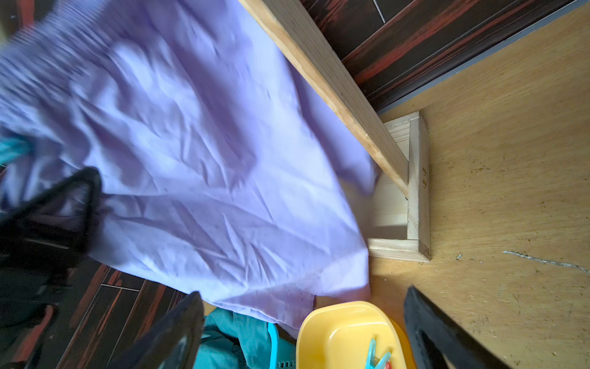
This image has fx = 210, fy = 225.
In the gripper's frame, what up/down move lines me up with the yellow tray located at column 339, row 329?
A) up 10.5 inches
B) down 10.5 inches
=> B
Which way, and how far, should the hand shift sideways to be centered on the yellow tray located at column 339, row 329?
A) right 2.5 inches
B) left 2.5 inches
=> A
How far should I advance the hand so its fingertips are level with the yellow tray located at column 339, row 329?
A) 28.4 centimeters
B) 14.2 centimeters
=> B
